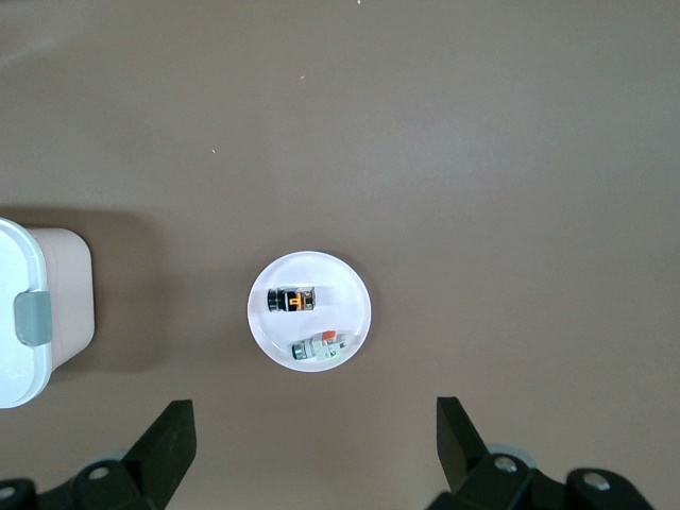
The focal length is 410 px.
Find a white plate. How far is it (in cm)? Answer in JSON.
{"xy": [351, 286], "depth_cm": 61.3}
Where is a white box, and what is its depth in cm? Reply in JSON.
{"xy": [24, 367], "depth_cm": 49.2}
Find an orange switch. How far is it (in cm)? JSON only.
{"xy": [292, 300], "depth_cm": 58.3}
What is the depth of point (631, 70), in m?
0.56
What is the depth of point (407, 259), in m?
0.61
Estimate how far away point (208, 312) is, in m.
0.63
